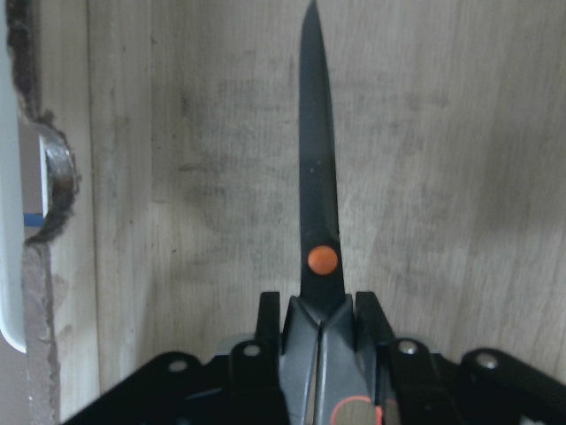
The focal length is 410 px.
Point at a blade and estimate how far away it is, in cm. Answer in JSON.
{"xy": [321, 291], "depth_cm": 13.8}
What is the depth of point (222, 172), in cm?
19.0
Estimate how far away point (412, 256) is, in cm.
19.8
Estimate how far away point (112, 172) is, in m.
0.16
